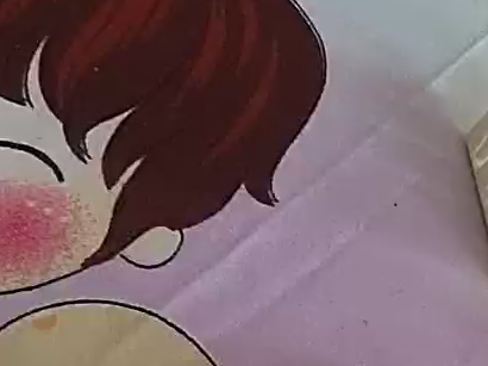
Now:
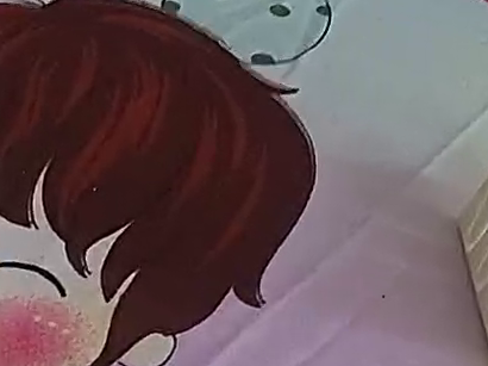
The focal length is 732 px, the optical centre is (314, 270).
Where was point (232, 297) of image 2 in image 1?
[243, 193]
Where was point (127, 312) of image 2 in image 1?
[131, 202]
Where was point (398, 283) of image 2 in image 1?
[409, 193]
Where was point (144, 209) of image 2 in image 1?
[150, 94]
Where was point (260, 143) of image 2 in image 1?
[270, 38]
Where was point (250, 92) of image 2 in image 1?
out of view
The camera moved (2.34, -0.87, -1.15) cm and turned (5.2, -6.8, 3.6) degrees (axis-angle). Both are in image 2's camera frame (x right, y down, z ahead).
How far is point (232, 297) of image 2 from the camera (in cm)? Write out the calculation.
Same point in image 1: (243, 193)
Lens distortion: small
Corrected for the turn = (243, 193) rotated by (-5.2, 6.8, -3.6) degrees = (328, 262)
Disparity in x = 328 - 232 = 96 px
Pixels from centre = 328 - 314 = 14 px
Depth = (focal length × move right - pixels from centre × move ahead) / disparity = (732 × 2.34 - 14 × (-1.15)) / 96 = (1712.88 - (-16.1)) / 96 = 1728.98 / 96 = 18.0 cm
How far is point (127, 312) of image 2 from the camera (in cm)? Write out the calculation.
Same point in image 1: (131, 202)
Lens distortion: small
Corrected for the turn = (131, 202) rotated by (-5.2, 6.8, -3.6) degrees = (220, 278)
Disparity in x = 220 - 127 = 93 px
Pixels from centre = 220 - 314 = -94 px
Depth = (focal length × move right - pixels from centre × move ahead) / disparity = (732 × 2.34 - (-94) × (-1.15)) / 93 = (1712.88 - 108.1) / 93 = 1604.78 / 93 = 17.3 cm
